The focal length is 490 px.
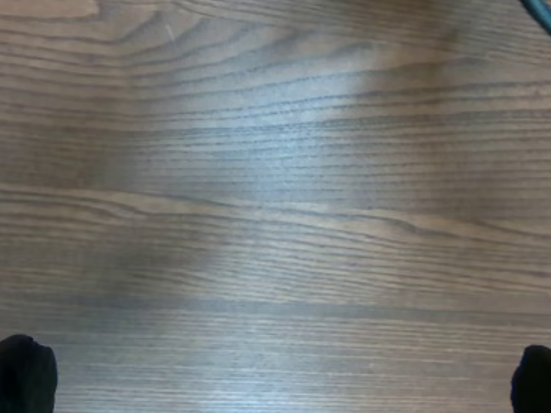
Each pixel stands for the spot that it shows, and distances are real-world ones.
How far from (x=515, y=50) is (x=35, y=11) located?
337 millimetres

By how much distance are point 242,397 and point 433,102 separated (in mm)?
256

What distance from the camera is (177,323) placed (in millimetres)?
344

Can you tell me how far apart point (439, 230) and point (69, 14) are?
297mm

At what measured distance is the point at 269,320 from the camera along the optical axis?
0.355 meters

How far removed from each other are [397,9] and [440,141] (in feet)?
0.329

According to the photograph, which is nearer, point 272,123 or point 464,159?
point 272,123

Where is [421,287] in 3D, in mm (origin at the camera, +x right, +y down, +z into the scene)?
(111, 62, 371)

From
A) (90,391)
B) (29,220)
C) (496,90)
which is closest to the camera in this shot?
(29,220)

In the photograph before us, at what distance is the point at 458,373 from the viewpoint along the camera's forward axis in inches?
15.20

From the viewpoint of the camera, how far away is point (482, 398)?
0.393m

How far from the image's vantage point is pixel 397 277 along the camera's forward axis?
1.204 ft

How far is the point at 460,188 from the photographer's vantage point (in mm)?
367

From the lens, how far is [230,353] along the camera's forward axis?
0.353 m

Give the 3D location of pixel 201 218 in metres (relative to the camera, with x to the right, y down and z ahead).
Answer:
(-0.050, 0.008, 0.337)

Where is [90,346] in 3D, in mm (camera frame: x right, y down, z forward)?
(-126, 95, 336)

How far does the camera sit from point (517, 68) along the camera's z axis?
362mm

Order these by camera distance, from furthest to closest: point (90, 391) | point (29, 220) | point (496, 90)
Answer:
point (496, 90), point (90, 391), point (29, 220)

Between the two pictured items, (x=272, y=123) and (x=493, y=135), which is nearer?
(x=272, y=123)

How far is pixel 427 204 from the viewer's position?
36.4cm

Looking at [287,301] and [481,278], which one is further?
[481,278]

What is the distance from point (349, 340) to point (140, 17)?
270 millimetres

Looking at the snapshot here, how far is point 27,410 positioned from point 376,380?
0.322m
